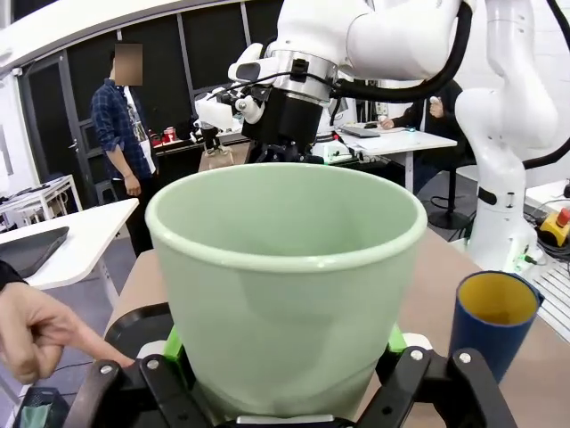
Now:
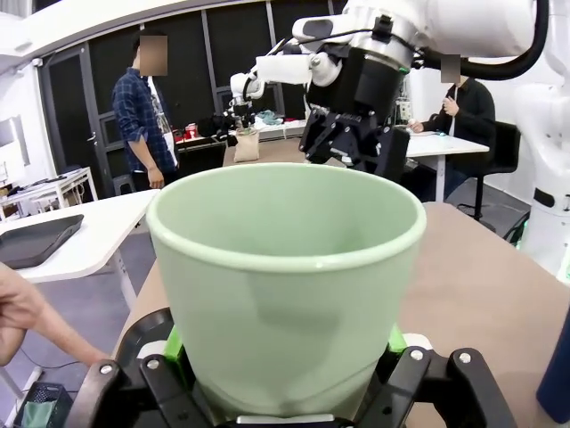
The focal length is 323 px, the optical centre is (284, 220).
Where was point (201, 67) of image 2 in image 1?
[178, 70]
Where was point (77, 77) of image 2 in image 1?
[56, 85]
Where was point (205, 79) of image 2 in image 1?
[182, 83]
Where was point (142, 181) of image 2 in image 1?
[121, 188]
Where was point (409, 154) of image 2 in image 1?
[378, 153]
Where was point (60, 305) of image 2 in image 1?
hidden
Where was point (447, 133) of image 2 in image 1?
[418, 128]
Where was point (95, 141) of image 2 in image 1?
[77, 148]
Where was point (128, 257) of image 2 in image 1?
[111, 263]
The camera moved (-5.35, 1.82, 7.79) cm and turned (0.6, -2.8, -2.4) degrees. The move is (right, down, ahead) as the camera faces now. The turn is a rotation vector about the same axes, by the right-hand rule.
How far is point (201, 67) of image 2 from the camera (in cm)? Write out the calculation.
Match in image 1: (178, 70)
Lens distortion: too large to triangulate
Depth ~ 402.5 cm
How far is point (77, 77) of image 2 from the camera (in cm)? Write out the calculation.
Match in image 1: (56, 85)
Lens distortion: too large to triangulate
Depth ~ 385.4 cm
